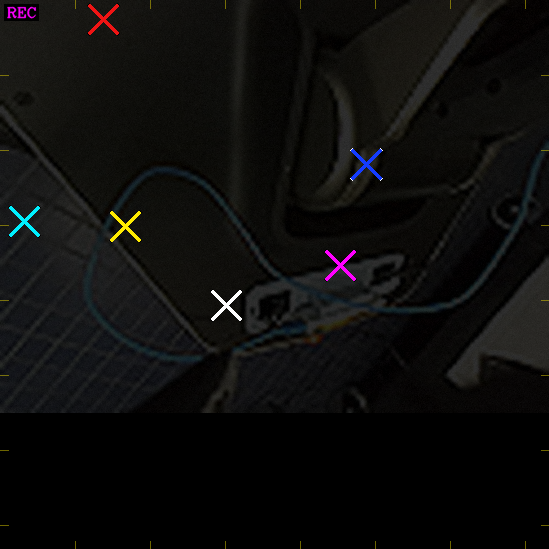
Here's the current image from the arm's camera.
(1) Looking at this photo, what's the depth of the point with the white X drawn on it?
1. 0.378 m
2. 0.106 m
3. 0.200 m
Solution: 1. 0.378 m
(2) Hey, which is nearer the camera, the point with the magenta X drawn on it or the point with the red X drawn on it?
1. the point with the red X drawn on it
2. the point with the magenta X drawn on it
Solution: 1. the point with the red X drawn on it
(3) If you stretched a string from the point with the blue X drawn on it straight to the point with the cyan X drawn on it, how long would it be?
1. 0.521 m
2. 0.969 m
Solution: 1. 0.521 m
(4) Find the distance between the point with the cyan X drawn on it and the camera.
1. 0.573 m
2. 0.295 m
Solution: 1. 0.573 m
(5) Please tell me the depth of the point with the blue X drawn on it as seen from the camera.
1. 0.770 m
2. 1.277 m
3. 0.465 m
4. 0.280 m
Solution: 4. 0.280 m
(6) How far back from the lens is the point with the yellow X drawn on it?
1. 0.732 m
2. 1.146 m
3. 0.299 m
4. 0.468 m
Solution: 3. 0.299 m
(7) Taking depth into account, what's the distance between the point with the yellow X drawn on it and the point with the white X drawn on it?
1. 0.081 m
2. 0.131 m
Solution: 2. 0.131 m
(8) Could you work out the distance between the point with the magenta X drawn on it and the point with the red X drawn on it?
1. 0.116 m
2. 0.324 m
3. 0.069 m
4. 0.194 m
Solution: 2. 0.324 m
